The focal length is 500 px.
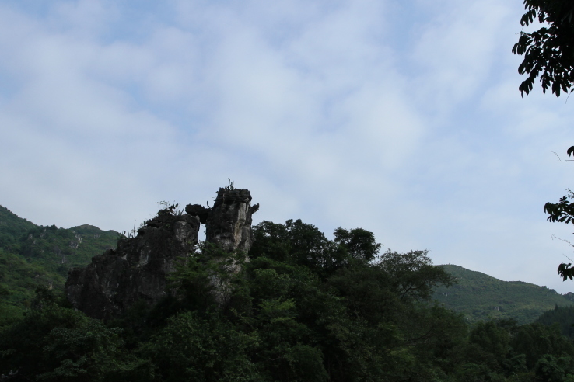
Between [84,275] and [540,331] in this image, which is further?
[540,331]

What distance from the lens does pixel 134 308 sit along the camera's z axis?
19557 millimetres

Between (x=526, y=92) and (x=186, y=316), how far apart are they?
12.7 m

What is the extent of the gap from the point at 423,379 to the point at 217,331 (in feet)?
37.4

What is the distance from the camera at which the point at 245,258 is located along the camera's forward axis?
22.2 meters

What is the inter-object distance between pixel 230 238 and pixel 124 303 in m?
5.71

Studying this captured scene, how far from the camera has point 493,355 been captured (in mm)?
40054

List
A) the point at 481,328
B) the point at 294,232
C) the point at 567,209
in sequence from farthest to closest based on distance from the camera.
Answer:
the point at 481,328 → the point at 294,232 → the point at 567,209

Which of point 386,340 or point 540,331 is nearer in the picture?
point 386,340

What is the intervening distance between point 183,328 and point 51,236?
59.9m

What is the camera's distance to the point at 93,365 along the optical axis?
47.0ft

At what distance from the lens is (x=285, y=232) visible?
2784cm

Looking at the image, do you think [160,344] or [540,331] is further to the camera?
[540,331]

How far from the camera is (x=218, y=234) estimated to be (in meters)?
23.6

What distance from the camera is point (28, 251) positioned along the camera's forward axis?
6075cm

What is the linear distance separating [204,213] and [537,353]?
3636 centimetres

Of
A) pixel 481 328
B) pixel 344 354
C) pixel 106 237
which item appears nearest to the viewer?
pixel 344 354

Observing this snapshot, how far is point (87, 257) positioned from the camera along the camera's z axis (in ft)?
205

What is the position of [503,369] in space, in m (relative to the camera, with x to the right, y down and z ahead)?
(18.33, 15.20, 41.68)

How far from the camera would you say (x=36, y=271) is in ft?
152

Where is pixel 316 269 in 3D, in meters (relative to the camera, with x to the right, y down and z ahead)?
(1.59, 4.17, 26.35)

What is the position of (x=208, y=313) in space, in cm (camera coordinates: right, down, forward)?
(-276, 429, 1727)

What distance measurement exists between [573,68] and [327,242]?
68.9 feet
